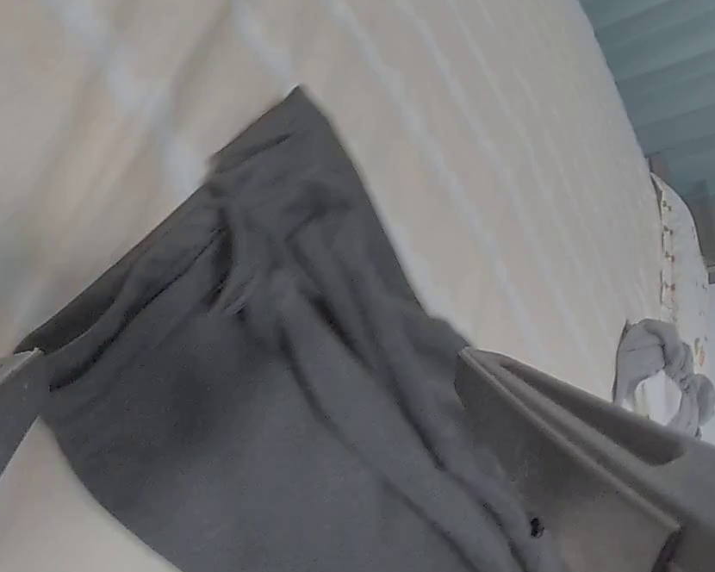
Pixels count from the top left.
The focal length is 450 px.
What's the depth of pixel (116, 520) in this frame? (in cm) Roughly is fine.
Answer:
14
Can you tell how far pixel (53, 7) is from the camera? (in cm) Roughly is fine.
Answer:
11
What's the distance to pixel (381, 448) from the camera position? (in cm) Roughly is fine.
Answer:
23
